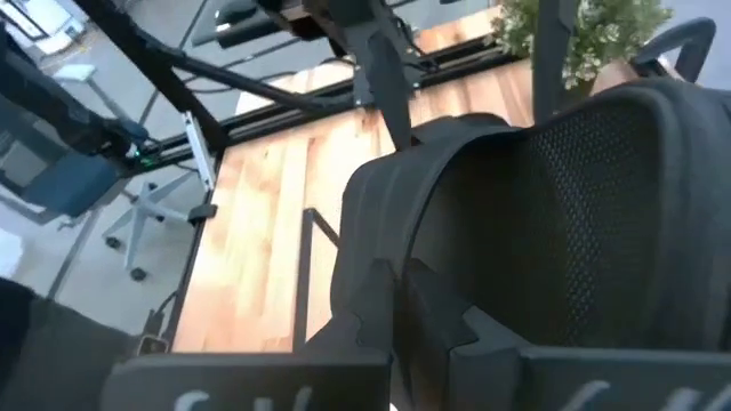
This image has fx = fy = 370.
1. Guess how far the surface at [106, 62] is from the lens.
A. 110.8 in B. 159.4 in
B
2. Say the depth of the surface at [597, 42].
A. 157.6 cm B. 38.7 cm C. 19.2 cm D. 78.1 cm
B
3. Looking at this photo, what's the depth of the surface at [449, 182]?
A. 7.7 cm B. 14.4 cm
B
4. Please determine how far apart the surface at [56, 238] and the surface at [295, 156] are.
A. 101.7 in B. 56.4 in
A
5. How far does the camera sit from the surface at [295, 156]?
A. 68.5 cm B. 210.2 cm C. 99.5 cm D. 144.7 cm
A
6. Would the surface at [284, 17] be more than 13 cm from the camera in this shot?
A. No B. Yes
B
